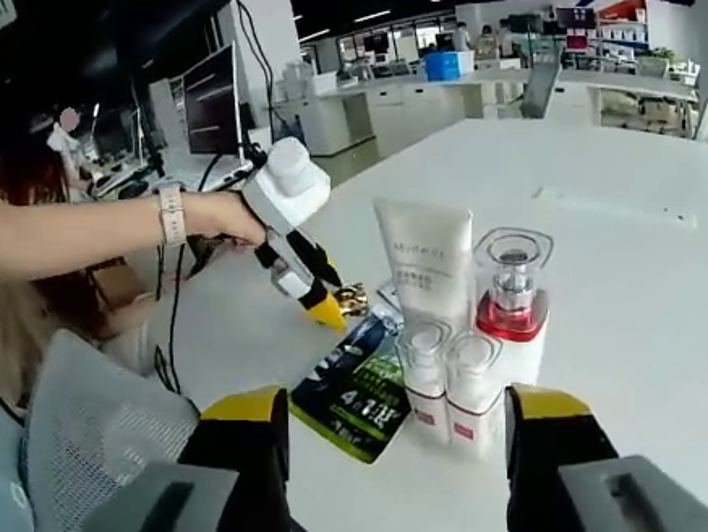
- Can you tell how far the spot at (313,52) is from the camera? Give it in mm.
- Around 4926 mm
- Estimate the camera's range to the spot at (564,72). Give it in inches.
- Around 83.7 in
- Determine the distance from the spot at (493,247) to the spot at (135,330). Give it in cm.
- Around 87.7 cm
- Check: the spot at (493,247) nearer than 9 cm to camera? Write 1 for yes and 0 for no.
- 0
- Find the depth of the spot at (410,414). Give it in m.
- Around 0.270 m
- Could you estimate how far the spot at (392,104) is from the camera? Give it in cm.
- Around 281.0 cm
